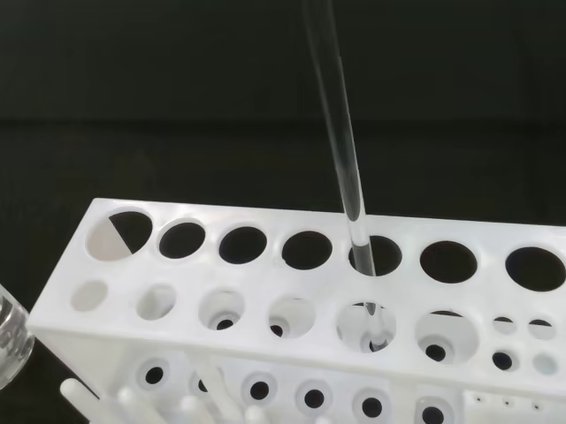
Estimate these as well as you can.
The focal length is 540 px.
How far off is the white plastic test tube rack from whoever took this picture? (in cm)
22.2 cm.
